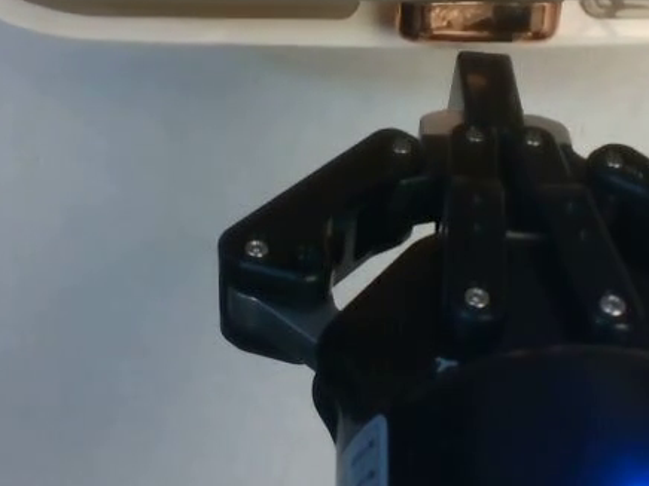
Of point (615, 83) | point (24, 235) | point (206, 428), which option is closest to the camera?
point (615, 83)

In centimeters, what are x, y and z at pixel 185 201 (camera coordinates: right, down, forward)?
(-6.5, -1.9, 42.4)

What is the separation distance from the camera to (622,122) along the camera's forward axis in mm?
403

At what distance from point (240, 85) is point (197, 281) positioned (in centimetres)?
9.9

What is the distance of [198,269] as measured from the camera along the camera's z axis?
0.436 meters

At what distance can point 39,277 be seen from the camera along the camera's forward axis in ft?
1.445

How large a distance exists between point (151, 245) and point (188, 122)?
6.4 cm

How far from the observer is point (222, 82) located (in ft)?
1.318

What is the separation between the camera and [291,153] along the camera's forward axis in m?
0.413

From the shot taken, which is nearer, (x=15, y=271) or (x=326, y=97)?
(x=326, y=97)

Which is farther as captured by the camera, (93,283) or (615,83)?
(93,283)

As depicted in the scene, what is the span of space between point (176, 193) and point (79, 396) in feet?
0.402

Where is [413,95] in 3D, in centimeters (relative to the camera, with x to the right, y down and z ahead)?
(3.9, -6.6, 40.1)

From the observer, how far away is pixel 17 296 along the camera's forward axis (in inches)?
17.51

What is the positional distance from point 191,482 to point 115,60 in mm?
224

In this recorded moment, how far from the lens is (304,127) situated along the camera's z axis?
1.339ft

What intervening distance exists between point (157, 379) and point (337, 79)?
7.02 inches

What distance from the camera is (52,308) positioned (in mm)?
447

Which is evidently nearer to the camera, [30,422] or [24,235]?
[24,235]

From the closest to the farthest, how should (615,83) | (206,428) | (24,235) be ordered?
1. (615,83)
2. (24,235)
3. (206,428)

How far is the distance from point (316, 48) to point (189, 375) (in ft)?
0.582

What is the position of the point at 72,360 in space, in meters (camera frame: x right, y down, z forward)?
(-0.126, 0.059, 0.458)

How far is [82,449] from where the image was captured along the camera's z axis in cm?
47.8
